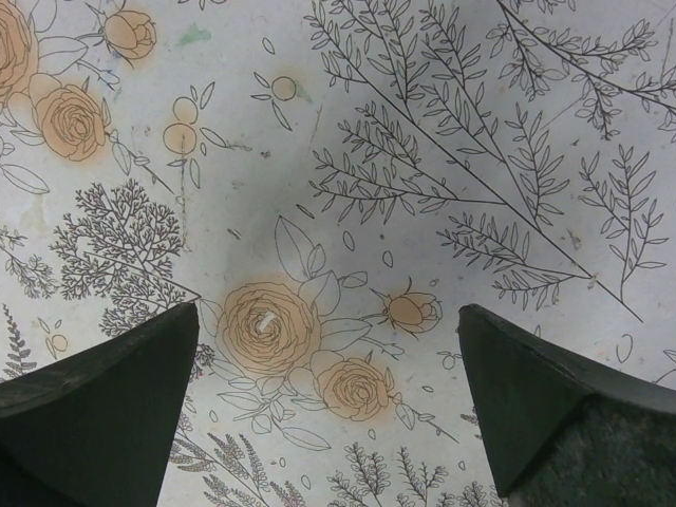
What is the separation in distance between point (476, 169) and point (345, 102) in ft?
0.16

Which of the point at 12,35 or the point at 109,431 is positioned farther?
the point at 12,35

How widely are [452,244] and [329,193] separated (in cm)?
4.7

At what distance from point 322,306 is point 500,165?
3.16 inches

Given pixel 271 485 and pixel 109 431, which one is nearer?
pixel 109 431

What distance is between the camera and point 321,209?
165mm

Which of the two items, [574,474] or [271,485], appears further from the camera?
[271,485]

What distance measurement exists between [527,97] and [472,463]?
0.14 metres

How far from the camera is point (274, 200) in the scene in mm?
166

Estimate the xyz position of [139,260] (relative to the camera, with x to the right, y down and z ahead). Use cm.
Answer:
(-7.7, 0.3, 17.7)

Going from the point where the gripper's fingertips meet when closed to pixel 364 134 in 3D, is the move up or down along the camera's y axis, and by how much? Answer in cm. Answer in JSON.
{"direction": "up", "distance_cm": 6.0}

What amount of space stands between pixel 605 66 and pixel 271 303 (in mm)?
138

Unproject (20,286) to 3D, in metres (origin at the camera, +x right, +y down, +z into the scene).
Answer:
(-0.131, 0.014, 0.185)

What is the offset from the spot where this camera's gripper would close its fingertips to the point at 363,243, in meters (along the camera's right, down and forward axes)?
(0.013, -0.023, 0.017)

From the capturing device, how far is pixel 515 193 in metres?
0.16

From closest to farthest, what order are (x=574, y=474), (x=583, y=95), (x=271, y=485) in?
(x=574, y=474), (x=583, y=95), (x=271, y=485)

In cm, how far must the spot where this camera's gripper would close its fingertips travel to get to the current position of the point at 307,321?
2.8

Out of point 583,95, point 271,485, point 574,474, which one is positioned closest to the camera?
point 574,474

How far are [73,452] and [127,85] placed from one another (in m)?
0.13

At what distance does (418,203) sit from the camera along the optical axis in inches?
6.34

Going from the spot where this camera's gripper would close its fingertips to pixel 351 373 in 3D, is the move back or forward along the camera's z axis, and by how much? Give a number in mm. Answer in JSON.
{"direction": "forward", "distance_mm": 28}

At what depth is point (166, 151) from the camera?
166mm

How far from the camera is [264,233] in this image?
0.17 meters

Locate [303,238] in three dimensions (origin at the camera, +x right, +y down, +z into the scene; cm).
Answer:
(-1.3, -0.6, 16.8)

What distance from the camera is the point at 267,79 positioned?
0.16 meters

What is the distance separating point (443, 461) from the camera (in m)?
0.18

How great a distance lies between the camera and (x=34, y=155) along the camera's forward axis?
172mm
